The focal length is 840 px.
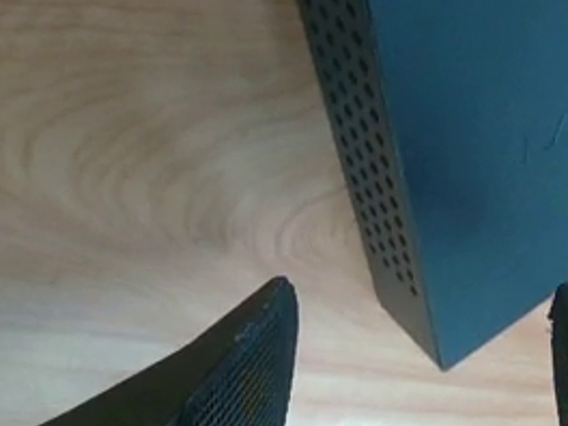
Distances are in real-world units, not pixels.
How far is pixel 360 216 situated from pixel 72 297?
5.5 centimetres

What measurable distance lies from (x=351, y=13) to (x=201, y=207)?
0.050 meters

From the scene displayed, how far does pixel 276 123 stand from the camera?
15.0 cm

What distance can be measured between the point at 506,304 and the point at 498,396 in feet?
0.279

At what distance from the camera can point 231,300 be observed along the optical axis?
169 mm

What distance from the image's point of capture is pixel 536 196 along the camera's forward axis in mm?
157

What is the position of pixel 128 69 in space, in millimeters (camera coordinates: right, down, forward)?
(-23, -22, 131)

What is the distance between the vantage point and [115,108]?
13.4 cm

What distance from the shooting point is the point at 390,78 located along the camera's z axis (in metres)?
0.123

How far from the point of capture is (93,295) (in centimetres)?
15.2

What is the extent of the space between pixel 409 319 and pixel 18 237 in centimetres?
7.8

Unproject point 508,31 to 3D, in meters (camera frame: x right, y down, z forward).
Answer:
(0.036, -0.029, 0.129)

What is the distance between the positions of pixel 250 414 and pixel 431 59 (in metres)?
0.057

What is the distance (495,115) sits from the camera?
138 millimetres

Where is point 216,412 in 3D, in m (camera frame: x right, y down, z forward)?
(-0.007, 0.022, 0.098)

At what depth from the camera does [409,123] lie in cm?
13.0

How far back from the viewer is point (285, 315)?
13.9 centimetres

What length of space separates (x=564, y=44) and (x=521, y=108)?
0.013 m
